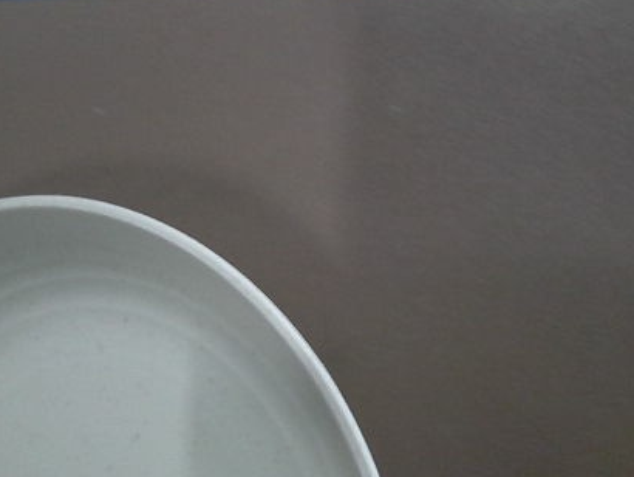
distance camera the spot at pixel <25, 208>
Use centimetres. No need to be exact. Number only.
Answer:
19
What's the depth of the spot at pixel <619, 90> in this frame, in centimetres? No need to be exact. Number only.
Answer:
18
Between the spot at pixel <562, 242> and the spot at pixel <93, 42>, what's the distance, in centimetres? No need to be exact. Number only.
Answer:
15
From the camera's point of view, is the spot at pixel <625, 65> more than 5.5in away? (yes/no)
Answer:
Yes.
